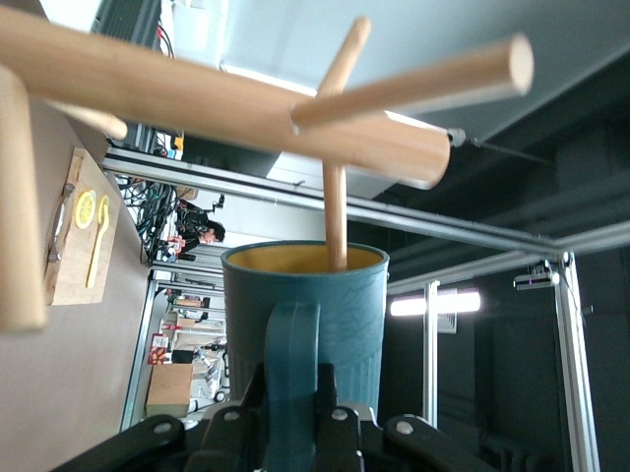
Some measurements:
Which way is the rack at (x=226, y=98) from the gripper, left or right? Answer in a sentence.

The rack at (x=226, y=98) lies to the gripper's left.

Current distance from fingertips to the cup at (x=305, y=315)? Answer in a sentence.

The straight-line distance between the gripper tips and the cup at (x=305, y=315) is 4.2 cm.

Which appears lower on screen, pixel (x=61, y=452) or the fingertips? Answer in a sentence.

Pixel (x=61, y=452) is lower in the image.

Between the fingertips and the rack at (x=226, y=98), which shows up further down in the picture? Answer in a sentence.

The fingertips are further down in the picture.

